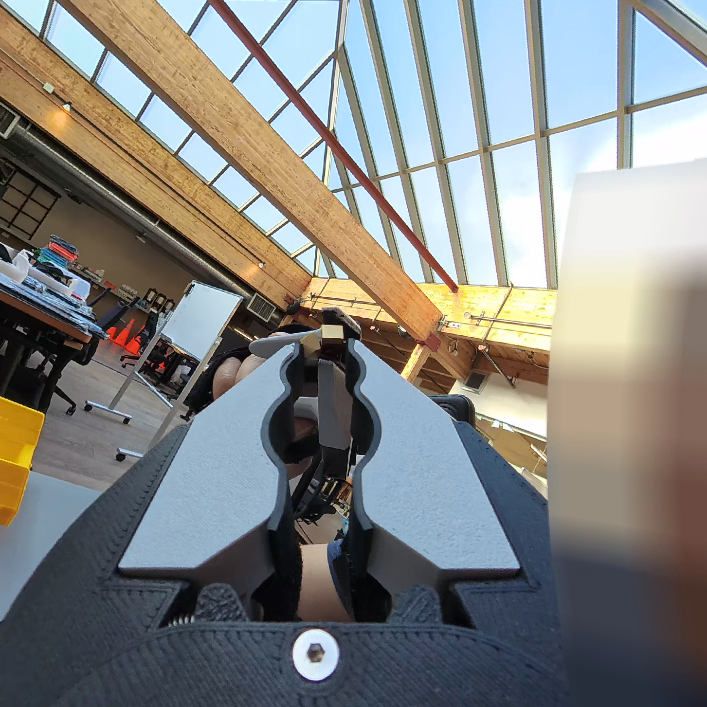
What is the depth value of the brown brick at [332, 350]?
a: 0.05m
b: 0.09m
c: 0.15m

c: 0.15m

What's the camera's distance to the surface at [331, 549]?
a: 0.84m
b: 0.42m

b: 0.42m

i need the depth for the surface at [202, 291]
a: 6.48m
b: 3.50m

b: 3.50m

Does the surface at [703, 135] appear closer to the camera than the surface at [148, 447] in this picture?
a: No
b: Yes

a: No

